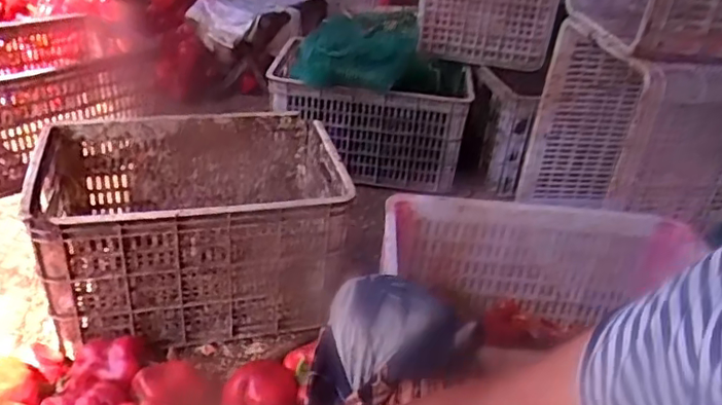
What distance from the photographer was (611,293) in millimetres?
1157

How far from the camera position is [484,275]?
1.11 meters

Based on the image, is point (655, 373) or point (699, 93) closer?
point (655, 373)

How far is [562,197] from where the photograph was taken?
1.57 meters

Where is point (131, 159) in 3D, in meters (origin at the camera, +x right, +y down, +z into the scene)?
(-0.478, -0.089, 1.264)

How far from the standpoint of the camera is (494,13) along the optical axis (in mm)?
1586

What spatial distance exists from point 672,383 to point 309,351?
0.74m

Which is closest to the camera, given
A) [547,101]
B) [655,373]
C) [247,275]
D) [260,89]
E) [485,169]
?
[655,373]

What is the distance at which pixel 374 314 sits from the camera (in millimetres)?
549

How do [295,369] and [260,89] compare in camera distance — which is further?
[260,89]

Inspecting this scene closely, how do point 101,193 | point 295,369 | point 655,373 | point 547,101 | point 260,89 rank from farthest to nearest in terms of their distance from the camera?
point 260,89 → point 547,101 → point 101,193 → point 295,369 → point 655,373

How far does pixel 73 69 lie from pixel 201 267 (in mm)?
790

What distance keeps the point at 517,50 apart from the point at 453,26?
18.6cm

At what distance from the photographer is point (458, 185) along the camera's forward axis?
162.1cm

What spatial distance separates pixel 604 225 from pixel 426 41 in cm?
78.4

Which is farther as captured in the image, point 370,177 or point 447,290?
point 370,177

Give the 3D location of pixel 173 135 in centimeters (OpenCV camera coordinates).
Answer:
(-38.6, -13.9, 125.0)

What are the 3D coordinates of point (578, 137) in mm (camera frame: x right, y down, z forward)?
(530, -159, 1481)

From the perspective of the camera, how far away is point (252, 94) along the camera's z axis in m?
2.07

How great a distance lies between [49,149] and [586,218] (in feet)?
3.21

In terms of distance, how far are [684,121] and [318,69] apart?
30.37 inches

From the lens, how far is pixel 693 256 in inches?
43.13

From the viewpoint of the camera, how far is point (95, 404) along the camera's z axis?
2.877 ft
